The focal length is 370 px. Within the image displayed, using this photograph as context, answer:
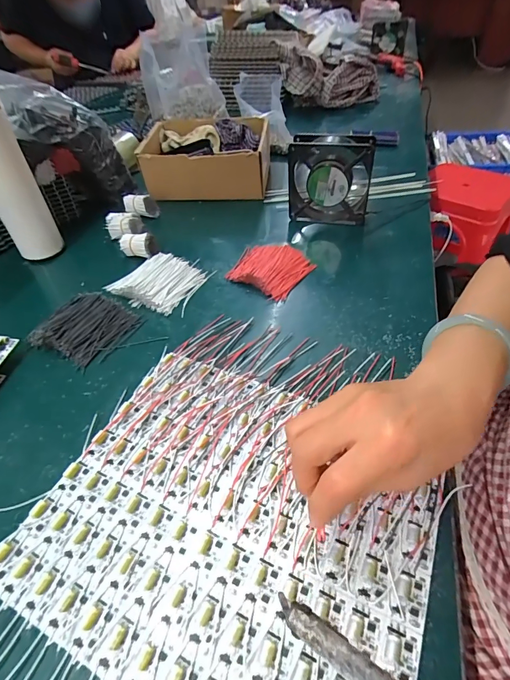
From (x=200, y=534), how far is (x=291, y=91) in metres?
1.090

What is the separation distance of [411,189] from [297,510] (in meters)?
0.593

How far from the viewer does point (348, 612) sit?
0.239 m

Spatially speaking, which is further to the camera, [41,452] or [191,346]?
[191,346]

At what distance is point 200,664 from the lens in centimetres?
22.6

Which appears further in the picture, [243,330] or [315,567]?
[243,330]

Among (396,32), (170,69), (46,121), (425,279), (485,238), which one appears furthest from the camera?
(396,32)

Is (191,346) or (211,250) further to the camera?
(211,250)

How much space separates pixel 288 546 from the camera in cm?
26.9

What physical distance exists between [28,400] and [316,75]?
40.62 inches

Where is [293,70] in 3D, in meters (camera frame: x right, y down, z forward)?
(0.103, -0.723, 0.987)

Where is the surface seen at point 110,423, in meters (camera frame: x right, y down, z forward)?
(-0.139, 0.080, 0.351)

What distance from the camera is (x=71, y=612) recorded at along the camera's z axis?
248 mm

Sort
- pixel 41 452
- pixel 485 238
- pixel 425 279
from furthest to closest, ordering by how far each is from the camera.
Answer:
1. pixel 485 238
2. pixel 425 279
3. pixel 41 452

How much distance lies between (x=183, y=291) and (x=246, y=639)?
375 mm

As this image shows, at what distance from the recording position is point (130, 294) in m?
0.489

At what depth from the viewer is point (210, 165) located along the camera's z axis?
0.614 meters

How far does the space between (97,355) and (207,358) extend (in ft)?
0.422

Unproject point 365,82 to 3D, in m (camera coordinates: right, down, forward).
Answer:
(0.307, -0.714, 1.019)

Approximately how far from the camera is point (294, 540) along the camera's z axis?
270 mm

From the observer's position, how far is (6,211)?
0.512 meters

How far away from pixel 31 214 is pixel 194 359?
1.132 ft

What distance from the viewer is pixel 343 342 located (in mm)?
409
